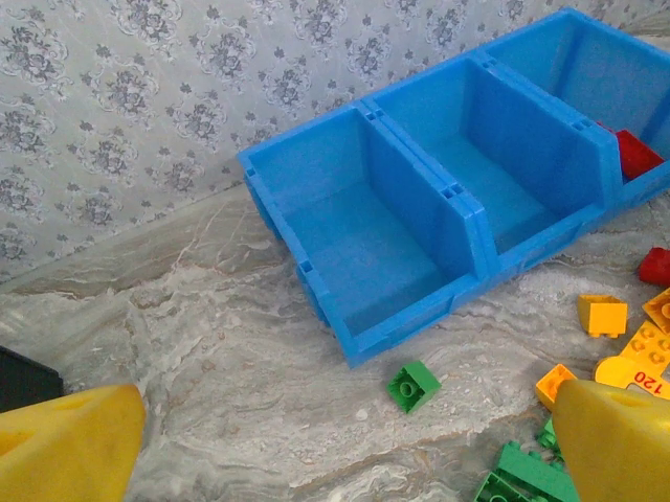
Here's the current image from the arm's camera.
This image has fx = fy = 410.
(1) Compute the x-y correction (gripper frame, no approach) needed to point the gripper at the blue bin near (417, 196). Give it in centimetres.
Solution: 7 cm to the right; 6 cm down
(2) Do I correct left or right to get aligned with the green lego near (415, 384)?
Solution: Right
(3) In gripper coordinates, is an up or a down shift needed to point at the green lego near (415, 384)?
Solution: Down
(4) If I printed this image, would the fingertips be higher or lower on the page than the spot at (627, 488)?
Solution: Higher
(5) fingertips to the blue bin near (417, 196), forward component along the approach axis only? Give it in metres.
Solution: Around 0.33 m
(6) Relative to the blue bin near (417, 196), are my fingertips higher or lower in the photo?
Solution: Lower
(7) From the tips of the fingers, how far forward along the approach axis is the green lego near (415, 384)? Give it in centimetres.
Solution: Around 21 cm
